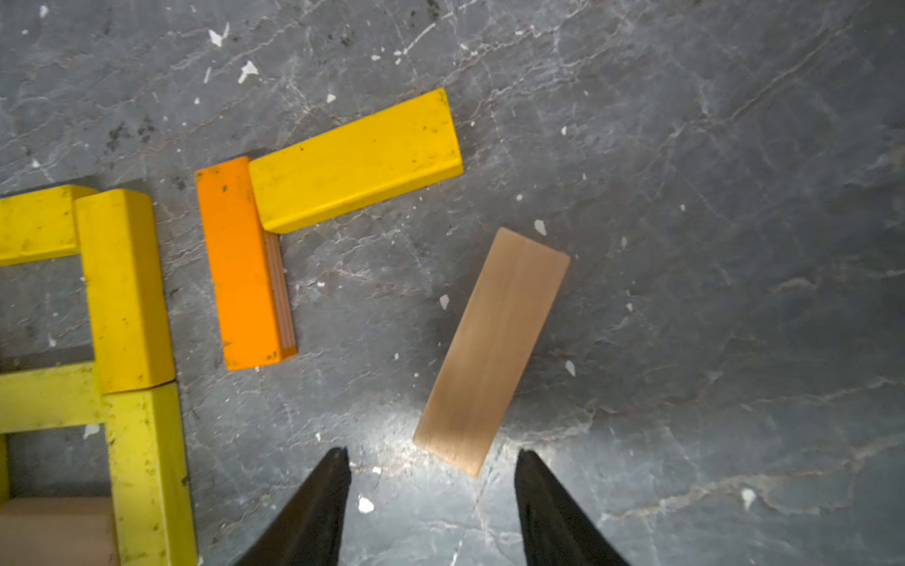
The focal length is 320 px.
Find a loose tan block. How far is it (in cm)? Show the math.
Pixel: (492, 350)
Edges: (445, 461), (535, 242)
Apparent size = √((535 - 445)² + (461 - 242)²) = 237 px
Real size ≈ 8.7 cm
Distance = focal length · real size / apparent size = 320 · 8.7 / 237 = 11.7 cm
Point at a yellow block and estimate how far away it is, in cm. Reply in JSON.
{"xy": [355, 160], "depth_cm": 12.9}
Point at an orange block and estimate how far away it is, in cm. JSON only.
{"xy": [242, 263], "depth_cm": 14.0}
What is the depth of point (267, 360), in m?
0.14
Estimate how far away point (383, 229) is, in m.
0.14
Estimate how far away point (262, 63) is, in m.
0.15
